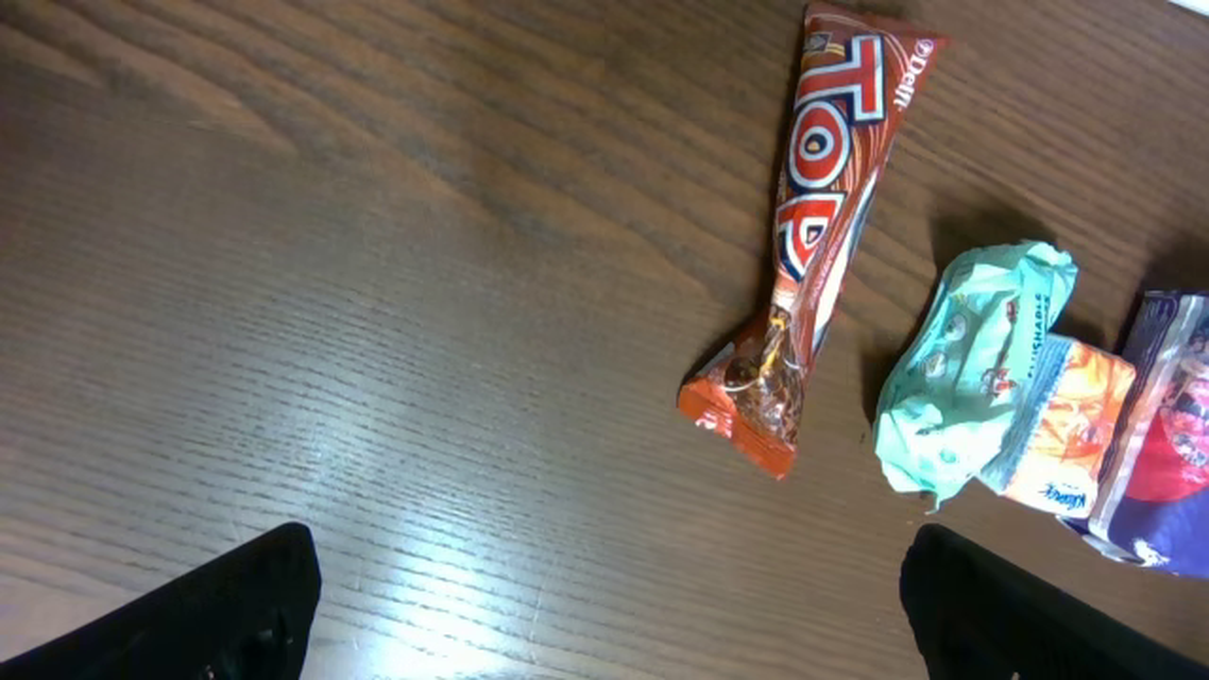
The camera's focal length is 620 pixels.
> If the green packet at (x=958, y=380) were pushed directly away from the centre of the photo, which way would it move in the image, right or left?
right
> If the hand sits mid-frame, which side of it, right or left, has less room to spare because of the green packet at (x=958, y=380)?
right
